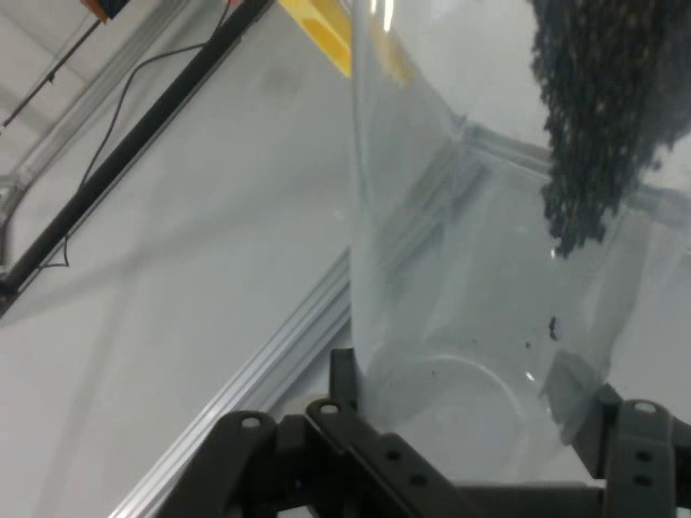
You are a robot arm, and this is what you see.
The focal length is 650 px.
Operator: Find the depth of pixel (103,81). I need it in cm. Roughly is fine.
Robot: 330
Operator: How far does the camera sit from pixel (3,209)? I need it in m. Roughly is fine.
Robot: 3.19
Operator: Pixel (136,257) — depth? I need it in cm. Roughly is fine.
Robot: 167
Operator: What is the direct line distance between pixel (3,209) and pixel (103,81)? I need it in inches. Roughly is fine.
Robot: 31
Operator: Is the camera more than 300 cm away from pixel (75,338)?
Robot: No
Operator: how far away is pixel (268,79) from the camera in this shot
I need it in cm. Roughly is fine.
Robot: 175
